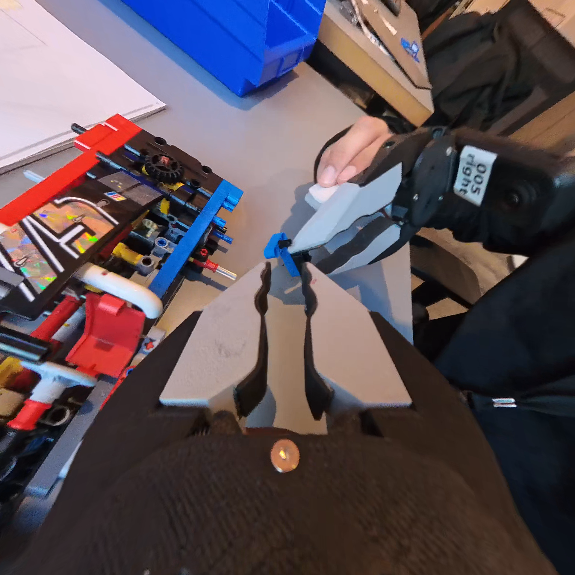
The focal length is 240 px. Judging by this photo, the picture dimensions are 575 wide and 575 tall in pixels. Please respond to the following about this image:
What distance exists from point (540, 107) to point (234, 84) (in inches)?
46.23

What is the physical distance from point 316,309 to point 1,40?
1.030 ft

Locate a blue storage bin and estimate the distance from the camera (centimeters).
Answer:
[236, 40], 25.9 centimeters

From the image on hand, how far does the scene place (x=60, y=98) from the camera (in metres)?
0.186

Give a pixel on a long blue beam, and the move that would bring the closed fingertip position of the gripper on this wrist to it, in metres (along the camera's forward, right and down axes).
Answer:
(193, 239), offset (-0.013, -0.054, -0.013)

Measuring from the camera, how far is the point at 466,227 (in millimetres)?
347

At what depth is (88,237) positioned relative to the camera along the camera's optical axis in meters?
0.093

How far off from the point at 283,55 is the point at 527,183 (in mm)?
311

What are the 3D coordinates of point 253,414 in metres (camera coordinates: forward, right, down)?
(0.159, -0.023, 0.084)

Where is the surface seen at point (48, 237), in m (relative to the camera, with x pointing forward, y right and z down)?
(0.086, -0.086, -0.018)

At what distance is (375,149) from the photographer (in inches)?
7.23

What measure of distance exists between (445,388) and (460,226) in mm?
371

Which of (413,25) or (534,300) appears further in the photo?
(413,25)

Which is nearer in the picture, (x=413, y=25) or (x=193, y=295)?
(x=193, y=295)

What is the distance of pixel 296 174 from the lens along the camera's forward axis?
0.970ft

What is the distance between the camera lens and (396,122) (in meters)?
0.524

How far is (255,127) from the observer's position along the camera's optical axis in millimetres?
297

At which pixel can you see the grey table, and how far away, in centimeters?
(249, 130), 28.7 centimeters

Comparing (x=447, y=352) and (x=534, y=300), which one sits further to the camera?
(x=447, y=352)

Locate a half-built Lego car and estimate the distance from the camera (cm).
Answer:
[124, 217], 10.5 cm

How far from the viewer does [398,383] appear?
0.224ft

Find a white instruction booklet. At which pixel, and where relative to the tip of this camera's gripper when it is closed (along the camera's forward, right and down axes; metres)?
(62, 78), offset (0.043, -0.182, -0.154)
